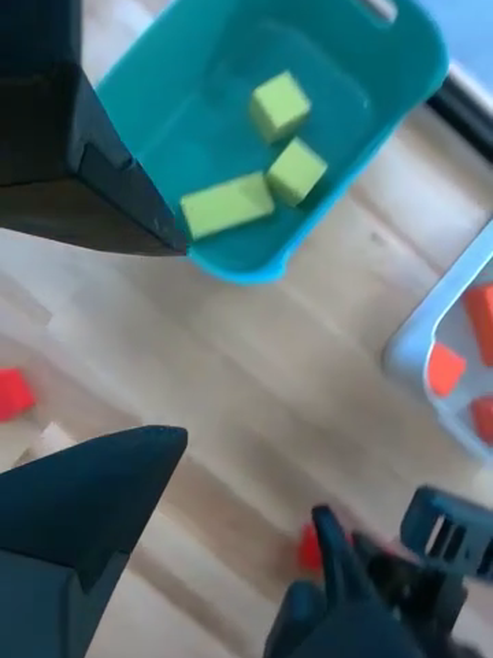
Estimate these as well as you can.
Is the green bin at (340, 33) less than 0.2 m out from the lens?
no

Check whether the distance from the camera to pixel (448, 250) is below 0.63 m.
yes

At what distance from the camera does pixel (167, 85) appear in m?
0.294 m

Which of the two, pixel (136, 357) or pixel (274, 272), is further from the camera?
pixel (136, 357)

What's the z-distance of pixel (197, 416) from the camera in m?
0.316 m

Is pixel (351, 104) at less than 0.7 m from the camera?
yes

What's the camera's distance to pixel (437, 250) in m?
0.337 m

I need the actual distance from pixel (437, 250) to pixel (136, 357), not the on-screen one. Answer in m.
0.238 m

